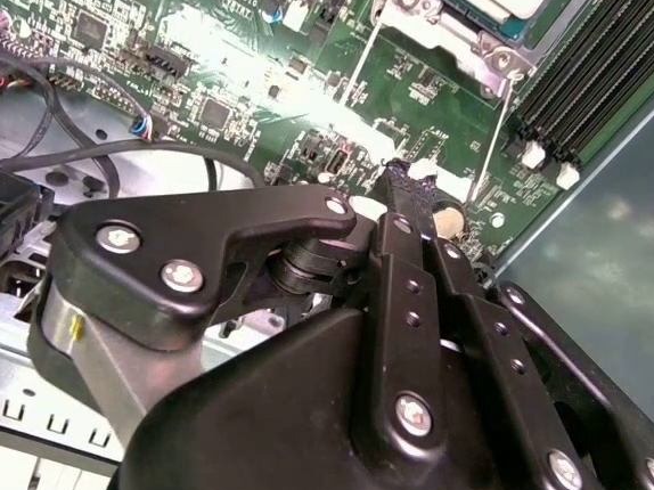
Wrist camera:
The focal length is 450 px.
[request] Suppose a robot must pull the chip located at (x=89, y=31), not push it, so it ends up further off-centre in the image. Which side of the chip located at (x=89, y=31) should the gripper hold, right or left?
[reply] left
[request] With the gripper at the image centre, which of its sides is more likely to bump the chip located at (x=89, y=31), left or right?
[reply] left
